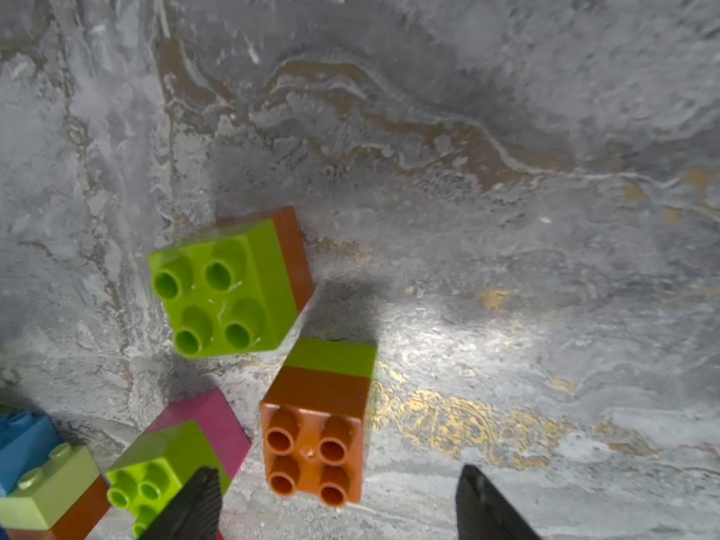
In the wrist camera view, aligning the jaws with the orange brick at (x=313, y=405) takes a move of 0.3 in to the left and 0.3 in up.
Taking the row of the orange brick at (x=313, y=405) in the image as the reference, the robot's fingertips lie below it.
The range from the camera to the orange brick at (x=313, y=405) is 4.3 in.
